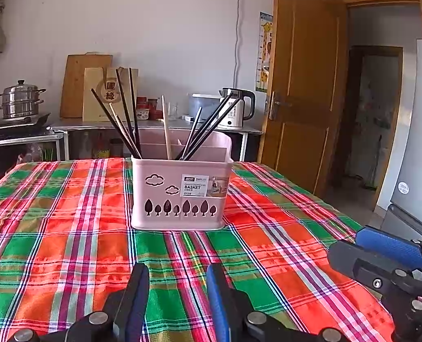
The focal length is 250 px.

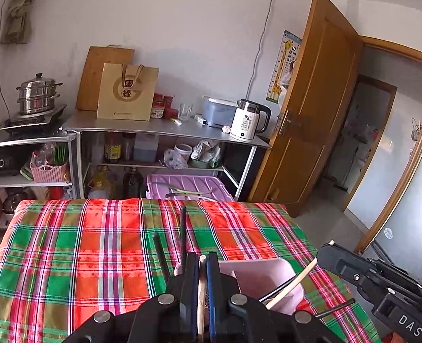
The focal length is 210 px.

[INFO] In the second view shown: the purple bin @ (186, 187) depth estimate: 1352 millimeters.
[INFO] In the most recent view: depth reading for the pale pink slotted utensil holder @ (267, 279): 243 millimeters.
